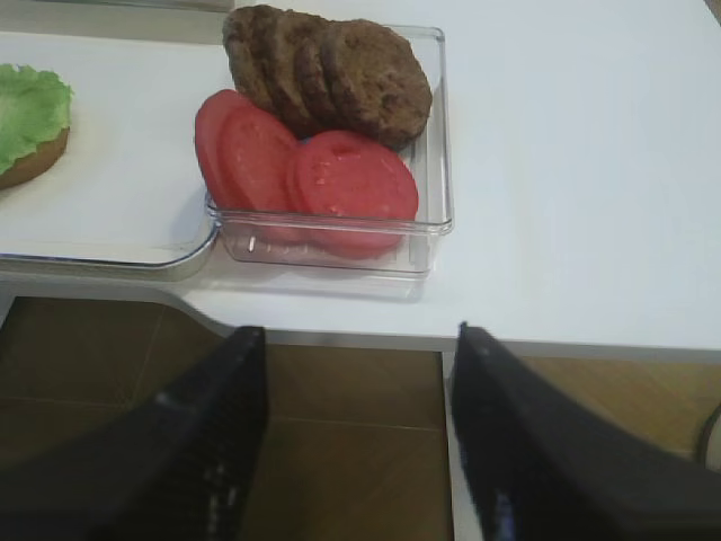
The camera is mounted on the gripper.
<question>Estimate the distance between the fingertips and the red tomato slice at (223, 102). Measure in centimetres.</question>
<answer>I'd put it at 23.5cm.</answer>
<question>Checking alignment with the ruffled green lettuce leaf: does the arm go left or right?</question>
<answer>For the ruffled green lettuce leaf, it's left.</answer>
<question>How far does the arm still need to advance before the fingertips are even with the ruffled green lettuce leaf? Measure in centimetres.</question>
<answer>28.8cm ahead.</answer>
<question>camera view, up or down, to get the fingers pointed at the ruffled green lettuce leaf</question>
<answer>Up, in its own frame.</answer>
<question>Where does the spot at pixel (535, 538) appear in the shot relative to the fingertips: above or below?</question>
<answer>In the shot, the spot at pixel (535, 538) is below the fingertips.</answer>
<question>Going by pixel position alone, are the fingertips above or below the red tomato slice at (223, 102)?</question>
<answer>In the image, the fingertips are below the red tomato slice at (223, 102).</answer>
